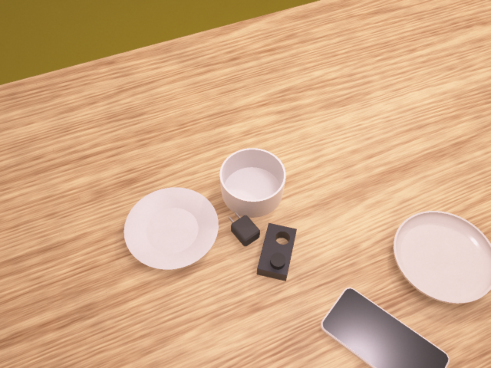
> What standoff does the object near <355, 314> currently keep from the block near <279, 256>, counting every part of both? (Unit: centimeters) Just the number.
7.3
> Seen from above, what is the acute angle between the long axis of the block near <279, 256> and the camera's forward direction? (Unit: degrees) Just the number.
13
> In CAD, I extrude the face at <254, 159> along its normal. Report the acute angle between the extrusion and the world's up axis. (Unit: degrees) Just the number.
88
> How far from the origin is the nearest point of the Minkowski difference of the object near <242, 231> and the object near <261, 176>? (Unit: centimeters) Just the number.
0.5
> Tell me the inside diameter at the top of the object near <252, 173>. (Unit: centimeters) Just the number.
9.7
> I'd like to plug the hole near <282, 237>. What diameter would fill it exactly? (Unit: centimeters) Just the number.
2.2
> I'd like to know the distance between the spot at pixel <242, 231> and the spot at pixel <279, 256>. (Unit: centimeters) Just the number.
6.9
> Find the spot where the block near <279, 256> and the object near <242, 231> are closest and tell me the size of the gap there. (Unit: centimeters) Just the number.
0.9
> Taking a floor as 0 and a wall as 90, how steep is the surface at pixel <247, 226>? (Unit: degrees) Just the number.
0
